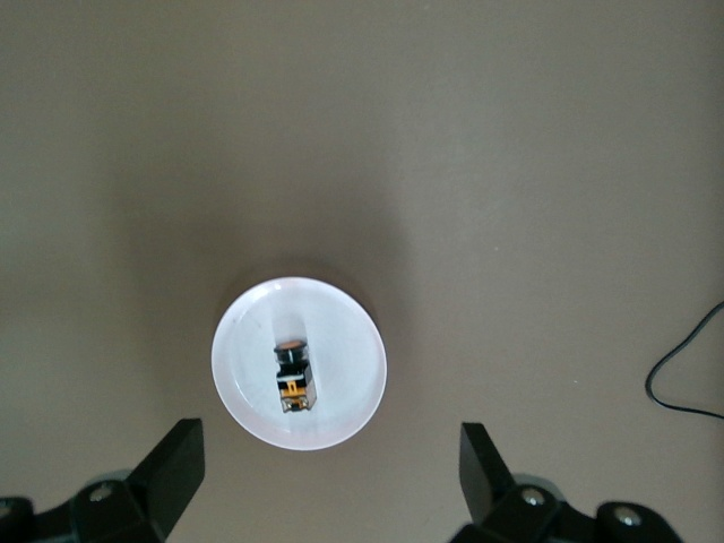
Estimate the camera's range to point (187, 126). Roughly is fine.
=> Estimated at 45 centimetres.
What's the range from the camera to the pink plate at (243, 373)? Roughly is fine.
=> About 48 centimetres.
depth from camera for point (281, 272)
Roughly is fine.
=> About 46 centimetres.
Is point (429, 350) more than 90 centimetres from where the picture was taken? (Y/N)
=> N
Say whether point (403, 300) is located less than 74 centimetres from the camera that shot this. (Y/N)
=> Y
